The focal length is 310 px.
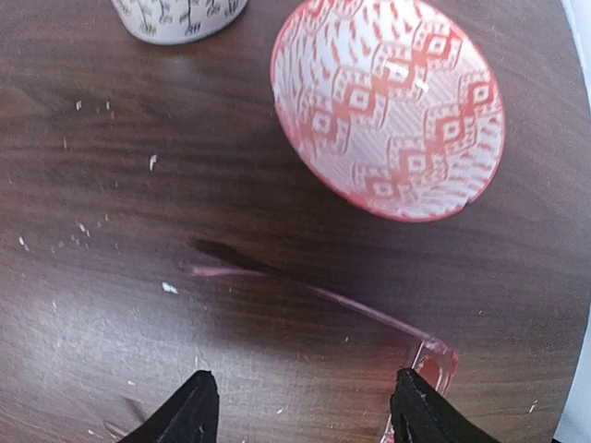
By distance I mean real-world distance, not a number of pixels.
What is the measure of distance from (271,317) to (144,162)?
0.357 ft

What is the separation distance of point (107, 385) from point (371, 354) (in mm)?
158

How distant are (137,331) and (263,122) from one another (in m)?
0.136

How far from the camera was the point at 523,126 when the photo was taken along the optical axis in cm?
20.5

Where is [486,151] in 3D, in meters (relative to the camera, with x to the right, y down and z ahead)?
(0.092, -0.034, 0.135)

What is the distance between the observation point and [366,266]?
17.2 cm

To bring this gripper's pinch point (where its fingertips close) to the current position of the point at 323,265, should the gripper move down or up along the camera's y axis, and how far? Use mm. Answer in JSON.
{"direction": "up", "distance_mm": 30}

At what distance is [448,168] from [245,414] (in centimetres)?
17.7

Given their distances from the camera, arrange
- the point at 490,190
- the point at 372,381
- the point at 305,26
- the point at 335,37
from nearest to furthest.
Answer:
the point at 305,26, the point at 335,37, the point at 372,381, the point at 490,190

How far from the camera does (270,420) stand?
0.513 feet

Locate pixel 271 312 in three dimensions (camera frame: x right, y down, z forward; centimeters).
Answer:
(-1.5, 5.0, 16.2)

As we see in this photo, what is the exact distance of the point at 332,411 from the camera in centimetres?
16.3

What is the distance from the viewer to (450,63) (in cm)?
14.6

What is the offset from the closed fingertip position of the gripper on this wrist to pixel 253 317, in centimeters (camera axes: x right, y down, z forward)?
(-2.6, -0.3, 6.8)

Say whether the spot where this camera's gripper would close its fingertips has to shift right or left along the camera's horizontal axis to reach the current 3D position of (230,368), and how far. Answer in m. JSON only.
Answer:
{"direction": "left", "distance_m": 0.040}

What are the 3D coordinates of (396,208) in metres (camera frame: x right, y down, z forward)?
(0.039, -0.005, 0.124)

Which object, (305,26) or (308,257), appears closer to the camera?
(305,26)

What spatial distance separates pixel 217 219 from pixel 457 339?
0.169 metres

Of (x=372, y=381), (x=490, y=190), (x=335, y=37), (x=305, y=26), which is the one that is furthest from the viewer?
(x=490, y=190)

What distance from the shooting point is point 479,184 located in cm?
12.7

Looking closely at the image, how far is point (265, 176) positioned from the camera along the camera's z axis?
0.166m

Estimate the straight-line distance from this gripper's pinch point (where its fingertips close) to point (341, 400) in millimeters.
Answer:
92

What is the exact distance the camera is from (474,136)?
5.69 inches

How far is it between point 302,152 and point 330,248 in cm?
7.1

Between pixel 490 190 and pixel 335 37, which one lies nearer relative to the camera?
pixel 335 37

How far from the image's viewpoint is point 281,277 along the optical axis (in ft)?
0.538

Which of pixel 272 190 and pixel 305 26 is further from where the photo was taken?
pixel 272 190
